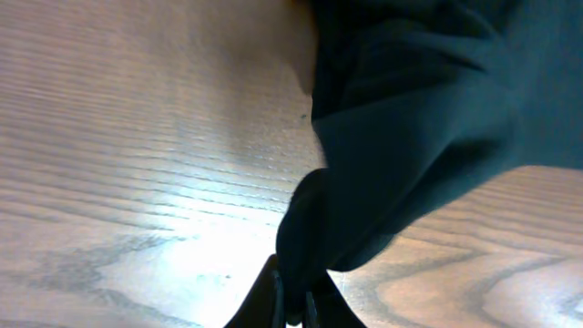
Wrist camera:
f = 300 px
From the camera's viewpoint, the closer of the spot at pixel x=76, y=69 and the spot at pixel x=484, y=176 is the spot at pixel x=76, y=69.
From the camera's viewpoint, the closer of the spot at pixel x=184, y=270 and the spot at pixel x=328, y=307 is the spot at pixel x=328, y=307.
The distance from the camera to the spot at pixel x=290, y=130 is 20 centimetres.
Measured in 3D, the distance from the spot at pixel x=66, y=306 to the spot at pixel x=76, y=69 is 15 centimetres.
